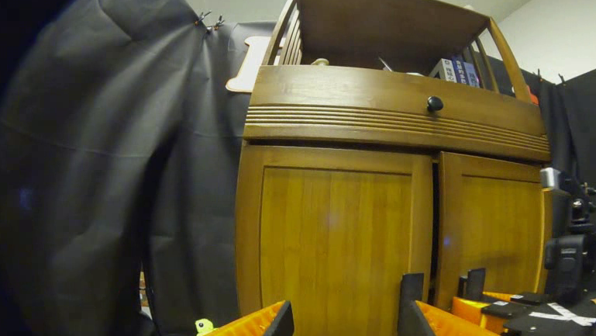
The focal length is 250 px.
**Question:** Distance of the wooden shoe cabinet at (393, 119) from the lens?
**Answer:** 329 mm

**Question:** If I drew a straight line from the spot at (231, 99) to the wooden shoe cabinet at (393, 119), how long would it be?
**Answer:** 599 mm

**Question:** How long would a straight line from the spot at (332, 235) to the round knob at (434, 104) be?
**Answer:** 260 mm

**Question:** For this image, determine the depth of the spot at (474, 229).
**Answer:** 283 mm

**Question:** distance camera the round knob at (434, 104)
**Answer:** 315 mm

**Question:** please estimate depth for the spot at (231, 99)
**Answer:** 776 mm

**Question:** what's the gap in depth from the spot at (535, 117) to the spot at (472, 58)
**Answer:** 244 mm

